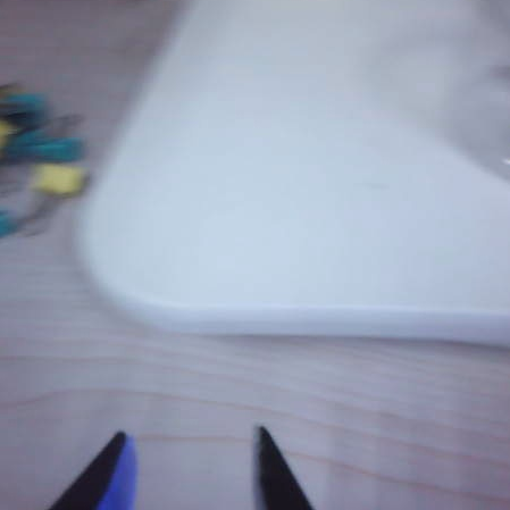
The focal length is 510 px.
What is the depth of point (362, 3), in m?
0.323
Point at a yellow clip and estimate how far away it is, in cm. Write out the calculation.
Position in the image: (57, 180)
Edge pixels: (56, 195), (61, 164)
Apparent size = √((61 − 56)² + (195 − 164)²) = 31 px
True size ≈ 1.9 cm
Distance = focal length × true size / apparent size = 510 × 1.9 / 31 = 31.3 cm
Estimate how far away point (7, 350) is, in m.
0.231
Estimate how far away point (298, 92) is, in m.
0.261
